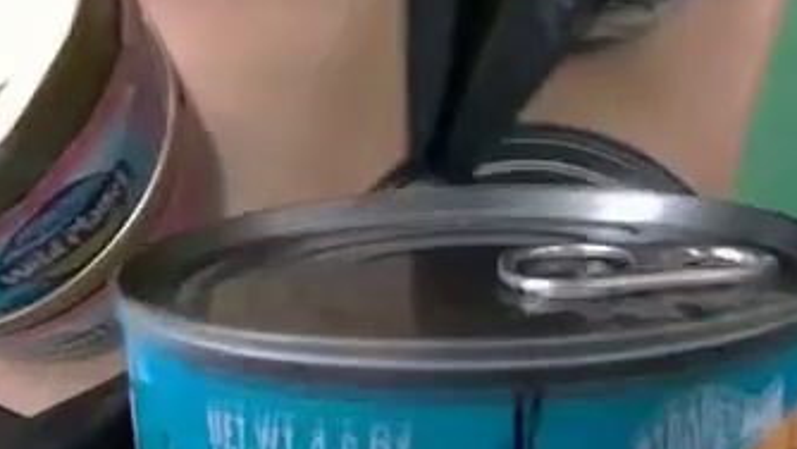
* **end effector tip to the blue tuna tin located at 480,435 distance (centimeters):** 5.1
